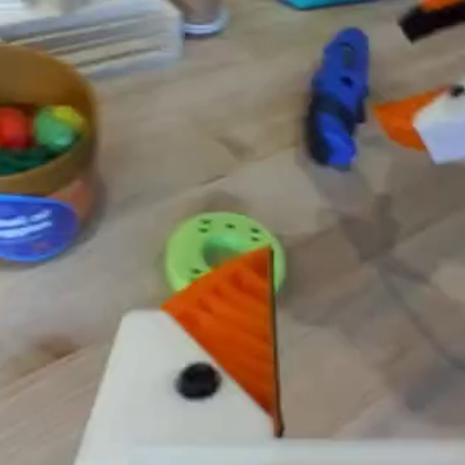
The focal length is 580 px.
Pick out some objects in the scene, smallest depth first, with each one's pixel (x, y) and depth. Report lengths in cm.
1. green toy vegetable: [51, 132], 34.9 cm
2. green ring: [201, 241], 42.9 cm
3. blue toy: [340, 84], 55.8 cm

